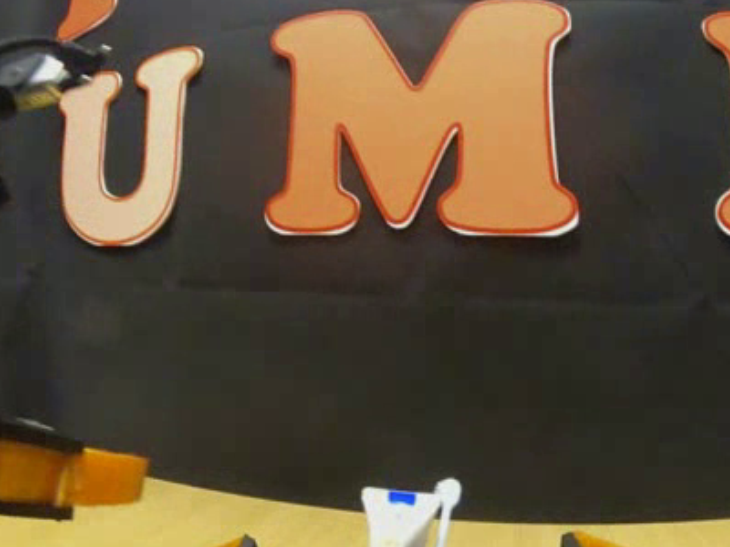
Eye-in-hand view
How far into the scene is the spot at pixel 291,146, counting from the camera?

around 674mm

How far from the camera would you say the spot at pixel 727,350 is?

around 518mm

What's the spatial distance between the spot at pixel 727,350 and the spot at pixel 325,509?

around 486mm

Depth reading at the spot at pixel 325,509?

around 626mm

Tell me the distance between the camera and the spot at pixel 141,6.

around 774mm

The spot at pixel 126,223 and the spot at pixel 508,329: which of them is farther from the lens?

the spot at pixel 126,223

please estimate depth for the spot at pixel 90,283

around 803mm

